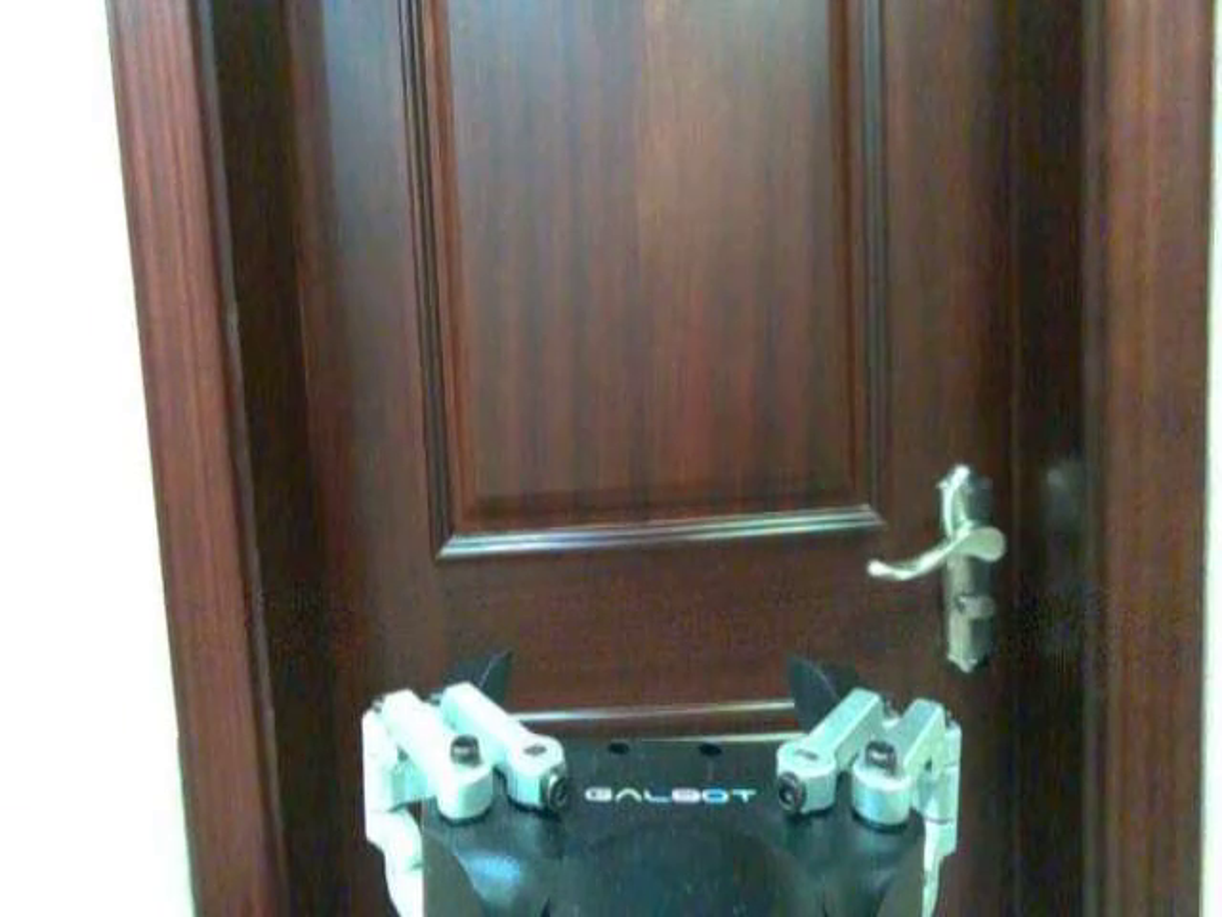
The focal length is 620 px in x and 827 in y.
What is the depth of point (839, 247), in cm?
58.1
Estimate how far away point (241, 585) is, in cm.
51.4
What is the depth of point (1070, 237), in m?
0.496
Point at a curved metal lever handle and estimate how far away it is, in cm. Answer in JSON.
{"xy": [982, 543], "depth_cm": 53.8}
